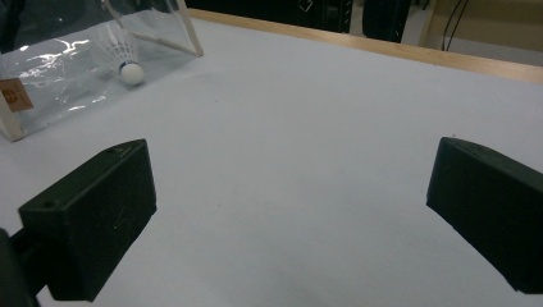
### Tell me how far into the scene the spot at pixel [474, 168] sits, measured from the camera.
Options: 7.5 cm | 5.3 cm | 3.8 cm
7.5 cm

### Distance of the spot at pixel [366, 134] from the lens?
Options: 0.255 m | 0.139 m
0.255 m

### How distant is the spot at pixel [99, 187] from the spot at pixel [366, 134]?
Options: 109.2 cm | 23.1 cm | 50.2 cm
23.1 cm

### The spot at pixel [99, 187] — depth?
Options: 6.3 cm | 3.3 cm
6.3 cm

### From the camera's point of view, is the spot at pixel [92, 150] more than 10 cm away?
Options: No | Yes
Yes

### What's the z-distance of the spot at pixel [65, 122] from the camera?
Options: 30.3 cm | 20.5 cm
30.3 cm

